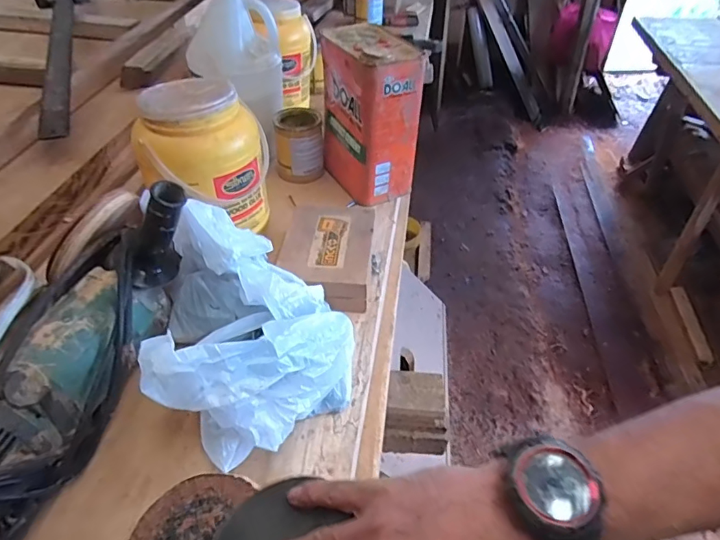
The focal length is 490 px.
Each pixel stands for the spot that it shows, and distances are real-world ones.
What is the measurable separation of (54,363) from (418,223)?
1.754 meters

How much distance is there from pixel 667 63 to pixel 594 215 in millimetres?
747

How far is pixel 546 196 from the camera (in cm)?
244.8

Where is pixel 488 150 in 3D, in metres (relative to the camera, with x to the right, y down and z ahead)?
(0.663, -0.619, 2.534)

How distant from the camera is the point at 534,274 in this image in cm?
208.1

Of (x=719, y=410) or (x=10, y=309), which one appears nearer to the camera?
(x=719, y=410)

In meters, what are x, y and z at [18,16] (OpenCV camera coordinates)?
(-0.739, -0.548, 1.061)

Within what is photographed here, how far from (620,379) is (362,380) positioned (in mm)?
1495

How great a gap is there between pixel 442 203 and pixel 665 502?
2043mm

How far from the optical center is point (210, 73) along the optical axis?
2.507ft

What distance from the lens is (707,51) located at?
1809 millimetres

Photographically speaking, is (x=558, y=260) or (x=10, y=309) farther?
(x=558, y=260)

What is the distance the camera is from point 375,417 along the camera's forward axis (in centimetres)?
58.7

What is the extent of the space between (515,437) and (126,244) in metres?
1.320

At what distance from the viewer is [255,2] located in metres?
0.752

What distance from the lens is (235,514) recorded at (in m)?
0.355

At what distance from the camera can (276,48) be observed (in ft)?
2.641

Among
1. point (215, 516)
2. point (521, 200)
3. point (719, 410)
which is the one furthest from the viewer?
point (521, 200)

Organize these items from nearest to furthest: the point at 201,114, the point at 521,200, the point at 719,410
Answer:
the point at 719,410
the point at 201,114
the point at 521,200

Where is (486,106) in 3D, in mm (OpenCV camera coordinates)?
(672, -872, 2608)

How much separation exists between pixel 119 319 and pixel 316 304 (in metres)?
0.211

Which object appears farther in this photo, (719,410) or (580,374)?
(580,374)

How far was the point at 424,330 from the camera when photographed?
1.662m
